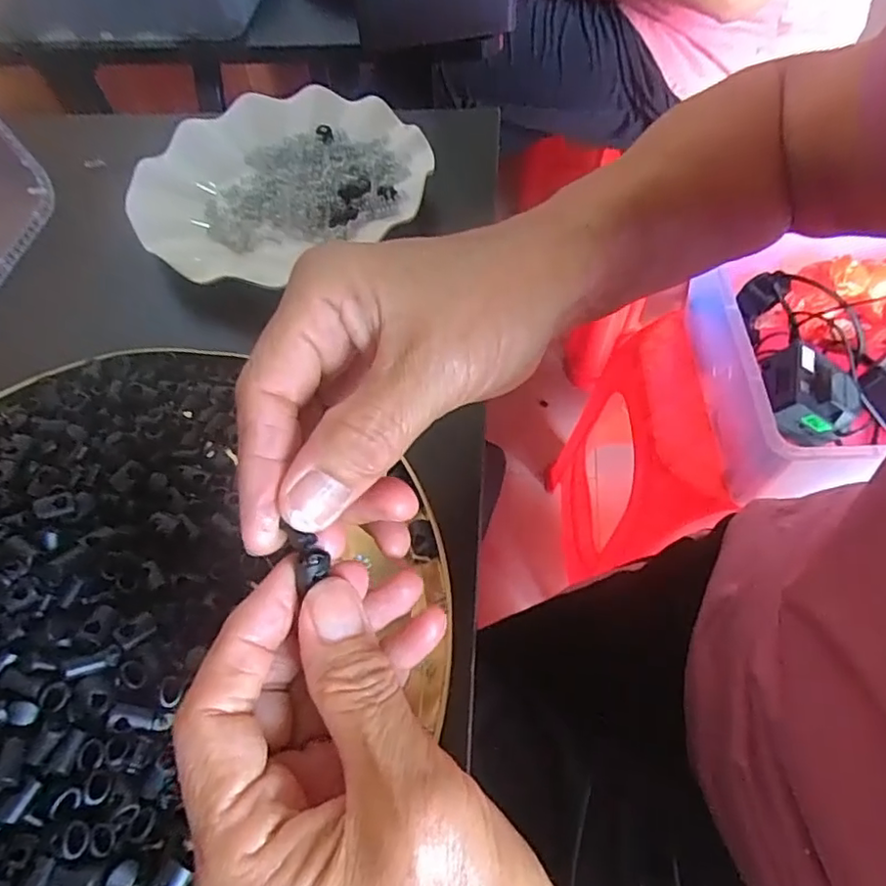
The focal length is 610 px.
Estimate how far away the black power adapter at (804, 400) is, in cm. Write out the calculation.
Opposite edges: (796, 342), (827, 442)
Physical span ≈ 10.2 cm
Apparent span = √((827 - 796)² + (442 - 342)²) = 105 px
Depth = focal length × physical span / apparent span = 610 × 10.2 / 105 = 59.3 cm
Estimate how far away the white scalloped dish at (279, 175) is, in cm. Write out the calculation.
Opposite edges: (150, 254), (415, 124)
Physical span ≈ 19.5 cm
Apparent span = √((415 - 150)² + (254 - 124)²) = 295 px
Depth = focal length × physical span / apparent span = 610 × 19.5 / 295 = 40.3 cm
